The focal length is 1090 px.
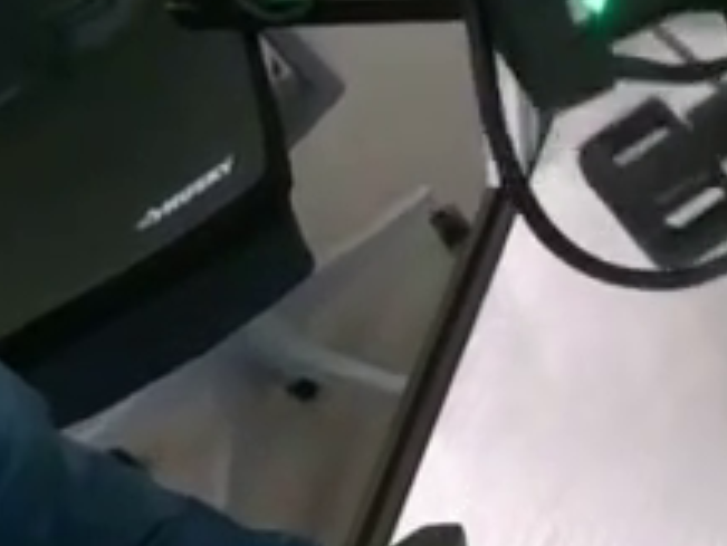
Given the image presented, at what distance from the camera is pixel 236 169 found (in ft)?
3.630

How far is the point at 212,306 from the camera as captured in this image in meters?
1.168

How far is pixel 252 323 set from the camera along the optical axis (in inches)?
47.13

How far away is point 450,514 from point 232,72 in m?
0.826

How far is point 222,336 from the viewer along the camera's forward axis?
3.945 ft

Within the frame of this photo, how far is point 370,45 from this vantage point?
6.549 feet

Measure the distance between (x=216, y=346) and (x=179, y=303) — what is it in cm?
7.7

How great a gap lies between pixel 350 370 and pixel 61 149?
51.0 centimetres

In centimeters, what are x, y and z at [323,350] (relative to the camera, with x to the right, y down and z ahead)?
(-5.1, 11.5, 163.6)

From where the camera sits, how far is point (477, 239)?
1.689 feet

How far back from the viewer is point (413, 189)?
175.6 cm

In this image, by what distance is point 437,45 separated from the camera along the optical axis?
6.285 feet

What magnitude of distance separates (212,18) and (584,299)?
1.102ft

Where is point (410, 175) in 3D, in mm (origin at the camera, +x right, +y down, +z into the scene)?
(82, -151, 1775)

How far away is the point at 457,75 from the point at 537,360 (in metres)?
1.438

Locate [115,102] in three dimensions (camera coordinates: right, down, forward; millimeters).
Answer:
(-251, -177, 1277)

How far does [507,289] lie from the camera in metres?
0.488
